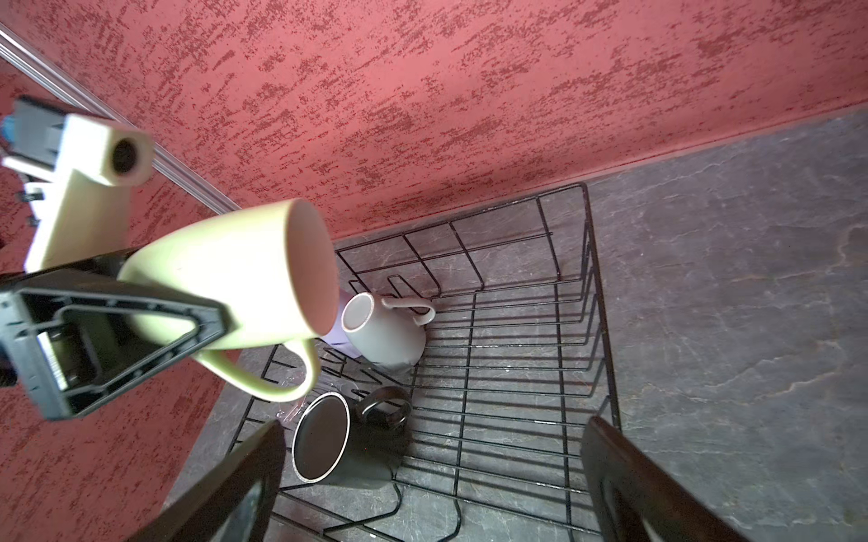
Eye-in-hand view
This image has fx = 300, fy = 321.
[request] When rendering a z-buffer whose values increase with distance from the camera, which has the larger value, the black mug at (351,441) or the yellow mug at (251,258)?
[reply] The black mug
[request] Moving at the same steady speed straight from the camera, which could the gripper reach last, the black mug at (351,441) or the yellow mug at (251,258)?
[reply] The black mug
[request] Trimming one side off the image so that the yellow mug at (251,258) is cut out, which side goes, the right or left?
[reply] Left
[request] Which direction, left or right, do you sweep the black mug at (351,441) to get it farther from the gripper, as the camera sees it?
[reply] Left
